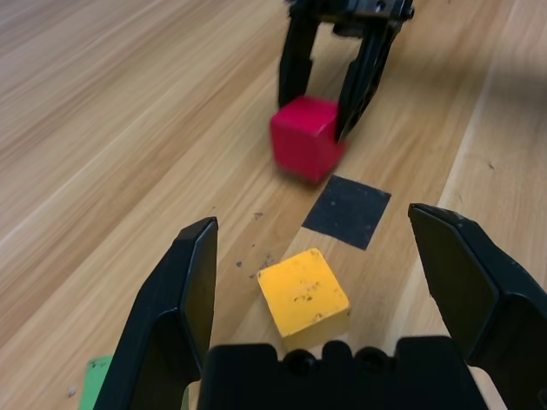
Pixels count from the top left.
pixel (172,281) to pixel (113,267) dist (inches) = 7.8
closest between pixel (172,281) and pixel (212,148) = pixel (172,281)
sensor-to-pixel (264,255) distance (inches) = 9.6
